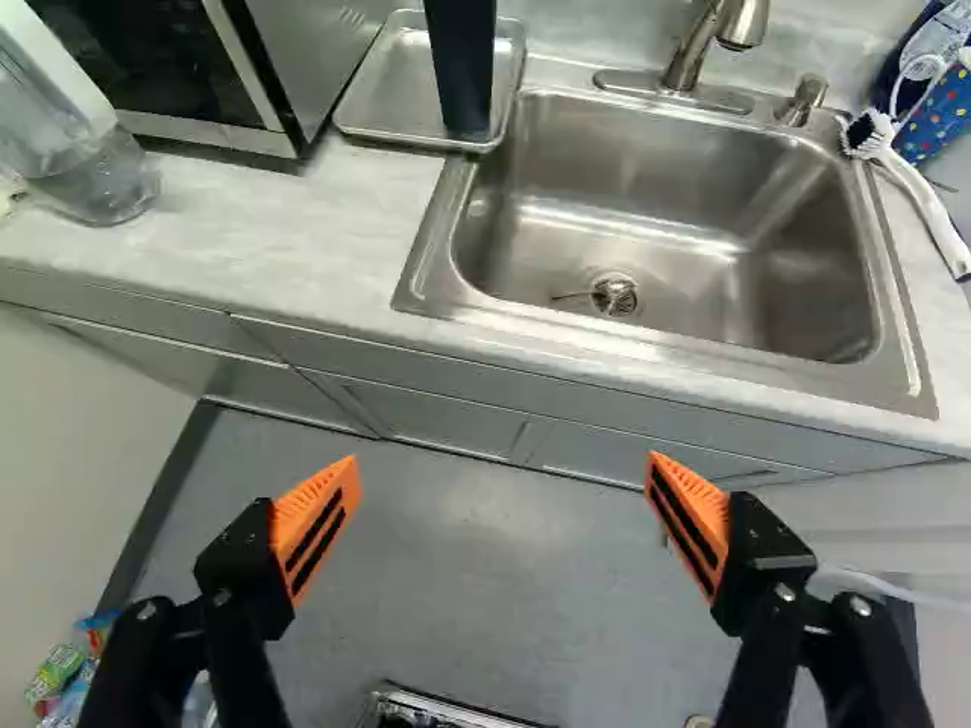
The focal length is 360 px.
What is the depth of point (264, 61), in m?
0.373
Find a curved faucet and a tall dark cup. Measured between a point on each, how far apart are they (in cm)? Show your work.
Curved faucet: at (733, 21), depth ≈ 33.4 cm
Tall dark cup: at (460, 23), depth ≈ 39.1 cm
Offset across the image ≈ 26.9 cm
Depth offset = 39.1 - 33.4 = 5.7 cm
Straight-line distance = sqrt(offset across the image^2 + depth offset^2) = sqrt(26.9^2 + 5.7^2) = 27.5 cm
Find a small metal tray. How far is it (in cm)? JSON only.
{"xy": [389, 105], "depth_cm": 52.5}
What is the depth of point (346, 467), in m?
0.170
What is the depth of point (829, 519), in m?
0.604
